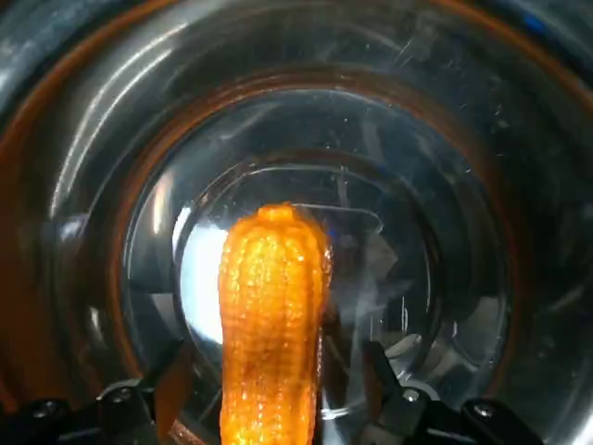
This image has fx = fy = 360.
**Question:** Estimate how far from the lens the corn at pixel <274, 273> is. (in inches) A rough figure will do. Return JSON.
**Answer:** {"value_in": 5}

